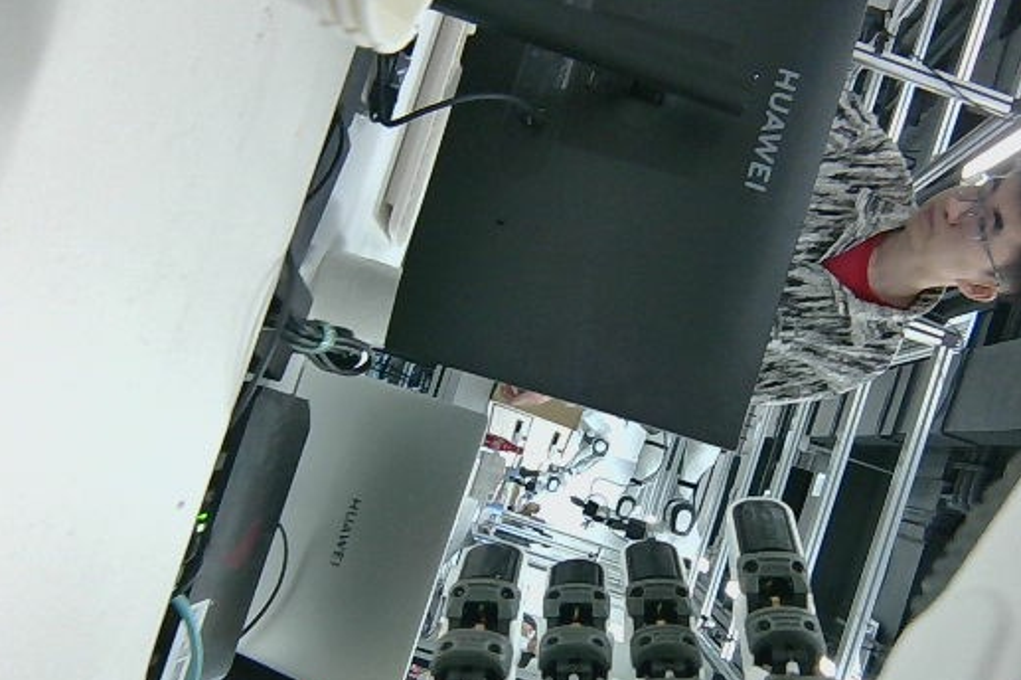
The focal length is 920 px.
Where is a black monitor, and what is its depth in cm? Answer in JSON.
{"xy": [603, 244], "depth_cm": 77.0}
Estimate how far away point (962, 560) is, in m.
0.08
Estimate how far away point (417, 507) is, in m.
0.90
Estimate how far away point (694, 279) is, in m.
0.77
